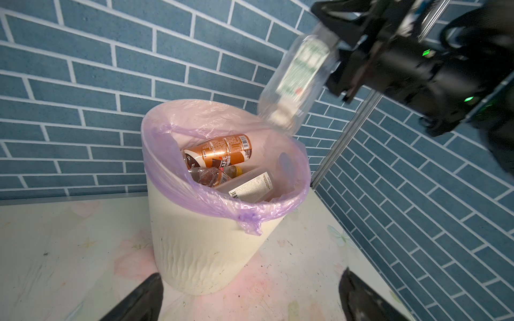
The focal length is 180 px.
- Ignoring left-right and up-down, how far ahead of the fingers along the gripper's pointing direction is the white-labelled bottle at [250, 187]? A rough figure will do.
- The white-labelled bottle at [250, 187]: 8 inches.
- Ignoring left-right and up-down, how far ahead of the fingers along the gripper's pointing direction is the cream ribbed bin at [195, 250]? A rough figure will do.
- The cream ribbed bin at [195, 250]: 5 inches.
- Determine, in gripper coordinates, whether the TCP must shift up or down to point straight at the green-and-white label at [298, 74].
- It's up.
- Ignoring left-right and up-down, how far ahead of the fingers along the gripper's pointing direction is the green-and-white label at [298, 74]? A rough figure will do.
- The green-and-white label at [298, 74]: 7 inches.
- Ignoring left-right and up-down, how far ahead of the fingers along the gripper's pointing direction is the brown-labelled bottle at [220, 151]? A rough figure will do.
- The brown-labelled bottle at [220, 151]: 11 inches.
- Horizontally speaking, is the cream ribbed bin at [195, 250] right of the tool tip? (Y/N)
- N.
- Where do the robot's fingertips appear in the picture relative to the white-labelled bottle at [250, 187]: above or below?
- In the picture, the robot's fingertips are below the white-labelled bottle at [250, 187].
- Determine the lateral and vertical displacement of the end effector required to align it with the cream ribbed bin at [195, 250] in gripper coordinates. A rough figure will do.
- Move the gripper 3 inches left and 4 inches down.
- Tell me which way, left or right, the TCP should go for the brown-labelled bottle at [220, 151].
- For the brown-labelled bottle at [220, 151], it's left.
